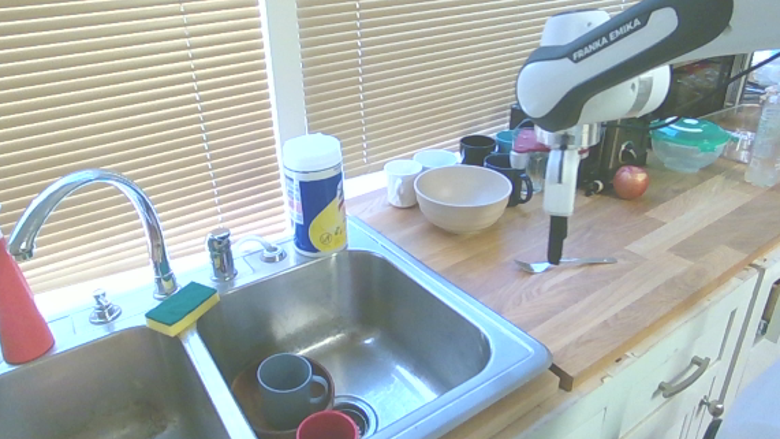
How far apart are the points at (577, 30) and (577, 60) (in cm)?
14.9
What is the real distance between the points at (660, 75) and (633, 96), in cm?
3.8
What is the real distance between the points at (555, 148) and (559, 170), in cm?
6.0
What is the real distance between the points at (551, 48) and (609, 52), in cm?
8.3
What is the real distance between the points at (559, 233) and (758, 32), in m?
0.38
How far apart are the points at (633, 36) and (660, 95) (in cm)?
16.3
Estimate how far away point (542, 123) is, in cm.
61.4
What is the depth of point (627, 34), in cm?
49.3
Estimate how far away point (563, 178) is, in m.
0.69
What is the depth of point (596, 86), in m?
0.54
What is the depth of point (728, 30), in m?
0.43
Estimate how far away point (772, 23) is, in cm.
41.6
